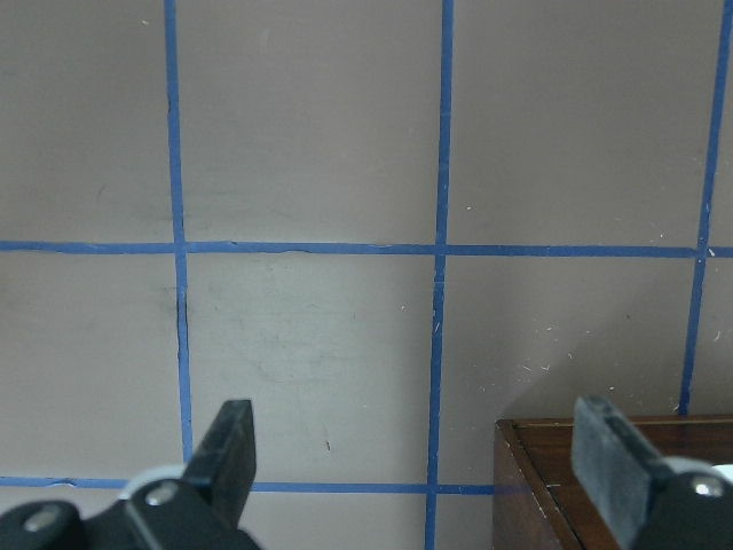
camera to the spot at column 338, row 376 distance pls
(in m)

0.510 meters

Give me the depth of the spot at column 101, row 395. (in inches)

20.2 inches

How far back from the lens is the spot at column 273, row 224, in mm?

488 millimeters

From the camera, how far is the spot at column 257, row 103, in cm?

47.2 centimeters

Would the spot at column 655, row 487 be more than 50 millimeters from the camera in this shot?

yes

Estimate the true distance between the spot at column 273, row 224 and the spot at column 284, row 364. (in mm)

134 millimeters

